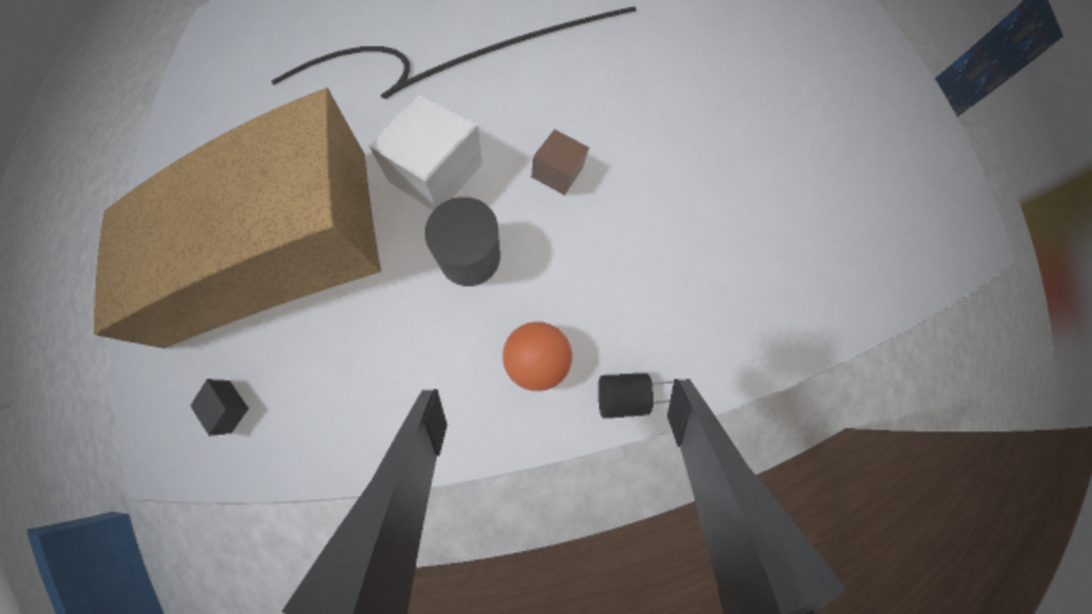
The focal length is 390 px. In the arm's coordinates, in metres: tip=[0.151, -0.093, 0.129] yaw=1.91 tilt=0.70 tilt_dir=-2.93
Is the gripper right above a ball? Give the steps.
Ball: pixel (536, 357)
Going straight down, the gripper lands at: (533, 394)
Gap right in the picture ≈ 0.000 m
Gap up in the picture ≈ 0.021 m
Picture right, in the arm's axes = (cos(yaw), sin(yaw)) = (cos(1.91), sin(1.91)) = (-0.333, 0.943)
Picture up, in the arm's axes = (-sin(yaw), cos(yaw)) = (-0.943, -0.333)
Move = gap right × picture right + gap up × picture up = 0.000 × (-0.333, 0.943) + 0.021 × (-0.943, -0.333) = (-0.020, -0.007) m
Goal = tip + move = (0.151, -0.093) + (-0.020, -0.007) = (0.131, -0.100) m
Length of the move = √((-0.020)² + (-0.007)²) = 0.021 m
Lined up (within 0.02 m)? 0.021 ≥ 0.02, so no
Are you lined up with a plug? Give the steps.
Plug: pixel (627, 394)
Going straight down, the gripper lands at: (533, 394)
Gap right in the picture ≈ 0.057 m
Gap up in the picture ≈ -0.003 m
Picture right, in the arm's axes = (cos(yaw), sin(yaw)) = (cos(1.91), sin(1.91)) = (-0.333, 0.943)
Picture up, in the arm's axes = (-sin(yaw), cos(yaw)) = (-0.943, -0.333)
Move = gap right × picture right + gap up × picture up = 0.057 × (-0.333, 0.943) + (-0.003) × (-0.943, -0.333) = (-0.016, 0.055) m
Goal = tip + move = (0.151, -0.093) + (-0.016, 0.055) = (0.135, -0.038) m
Length of the move = √((-0.016)² + 0.055²) = 0.057 m
Lined up (within 0.02 m)? 0.057 ≥ 0.02, so no
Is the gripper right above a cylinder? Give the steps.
Cylinder: pixel (464, 241)
Going straight down, the gripper lands at: (533, 394)
Gap right in the picture ≈ -0.040 m
Gap up in the picture ≈ 0.088 m
Picture right, in the arm's axes = (cos(yaw), sin(yaw)) = (cos(1.91), sin(1.91)) = (-0.333, 0.943)
Picture up, in the arm's axes = (-sin(yaw), cos(yaw)) = (-0.943, -0.333)
Move = gap right × picture right + gap up × picture up = -0.040 × (-0.333, 0.943) + 0.088 × (-0.943, -0.333) = (-0.070, -0.067) m
Goal = tip + move = (0.151, -0.093) + (-0.070, -0.067) = (0.081, -0.160) m
Length of the move = √((-0.070)² + (-0.067)²) = 0.097 m
Lined up (within 0.02 m)? 0.097 ≥ 0.02, so no
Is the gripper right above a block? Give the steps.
Block: pixel (558, 161)
Going straight down, the gripper lands at: (533, 394)
Gap right in the picture ≈ 0.021 m
Gap up in the picture ≈ 0.155 m
Picture right, in the arm's axes = (cos(yaw), sin(yaw)) = (cos(1.91), sin(1.91)) = (-0.333, 0.943)
Picture up, in the arm's axes = (-sin(yaw), cos(yaw)) = (-0.943, -0.333)
Move = gap right × picture right + gap up × picture up = 0.021 × (-0.333, 0.943) + 0.155 × (-0.943, -0.333) = (-0.153, -0.032) m
Goal = tip + move = (0.151, -0.093) + (-0.153, -0.032) = (-0.002, -0.125) m
Length of the move = √((-0.153)² + (-0.032)²) = 0.156 m
Lined up (within 0.02 m)? 0.156 ≥ 0.02, so no
